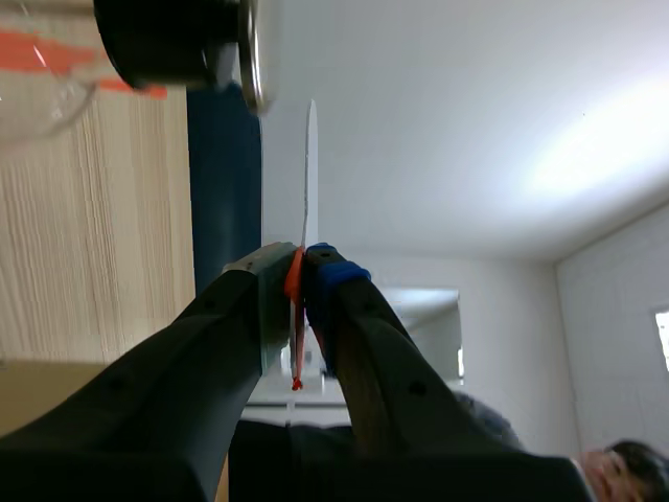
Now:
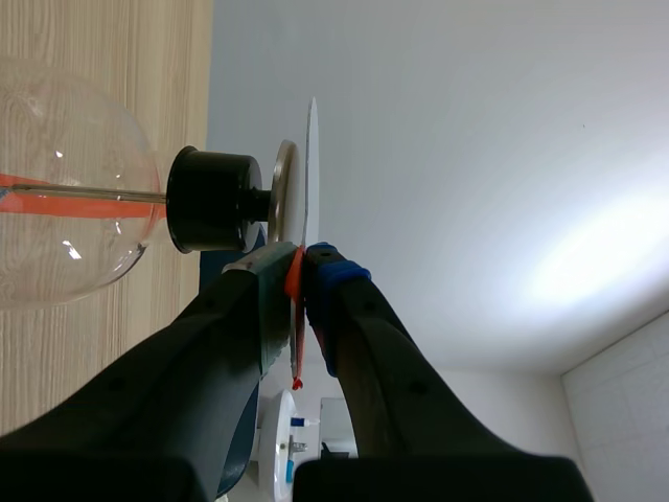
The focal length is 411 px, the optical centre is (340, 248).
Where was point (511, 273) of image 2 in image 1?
[517, 162]
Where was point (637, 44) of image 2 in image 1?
out of view
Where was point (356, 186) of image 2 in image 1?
[357, 65]
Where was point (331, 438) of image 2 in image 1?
hidden
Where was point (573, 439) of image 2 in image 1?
[559, 322]
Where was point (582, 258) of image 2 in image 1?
[593, 146]
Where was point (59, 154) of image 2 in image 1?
out of view
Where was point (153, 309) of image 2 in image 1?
[138, 190]
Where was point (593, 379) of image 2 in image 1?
[585, 267]
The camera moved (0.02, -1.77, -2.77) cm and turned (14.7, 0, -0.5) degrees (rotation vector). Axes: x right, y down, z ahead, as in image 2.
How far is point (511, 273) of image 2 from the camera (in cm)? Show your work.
In image 1: (517, 162)
Lens distortion: small
With the camera's turn undone = (517, 162) rotated by (-14.7, 0, 0.5) degrees = (514, 270)
Shift in x = 514 - 511 = 3 px, too small to triangulate
Depth by eye: about 173.8 cm
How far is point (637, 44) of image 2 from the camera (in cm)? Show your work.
In image 1: out of view, so can't triangulate
Depth by eye: about 93.0 cm
